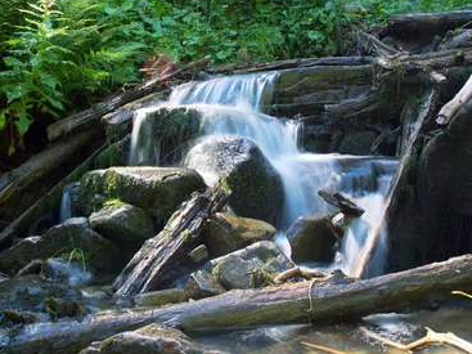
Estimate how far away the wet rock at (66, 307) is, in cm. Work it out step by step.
Endpoints: (43, 306), (88, 312)
True size ≈ 27.3 cm
Size in the image = sqrt((88 - 43)^2 + (312 - 306)^2) = 45 px
Focal length ≈ 670 px
Distance = focal length * true size / size in the image = 670 * 27.3 / 45 = 406.5 cm
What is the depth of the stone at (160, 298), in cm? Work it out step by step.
Endpoints: (134, 302), (186, 294)
True size ≈ 35.4 cm
Size in the image = sqrt((186 - 134)^2 + (302 - 294)^2) = 53 px
Distance = focal length * true size / size in the image = 670 * 35.4 / 53 = 447.5 cm
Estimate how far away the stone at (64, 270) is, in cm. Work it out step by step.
Endpoints: (43, 264), (92, 279)
True size ≈ 40.9 cm
Size in the image = sqrt((92 - 43)^2 + (279 - 264)^2) = 51 px
Distance = focal length * true size / size in the image = 670 * 40.9 / 51 = 537.3 cm
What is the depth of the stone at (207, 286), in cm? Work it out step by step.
Endpoints: (184, 290), (225, 290)
True size ≈ 27.2 cm
Size in the image = 225 - 184 = 41 px
Distance = focal length * true size / size in the image = 670 * 27.2 / 41 = 444.5 cm
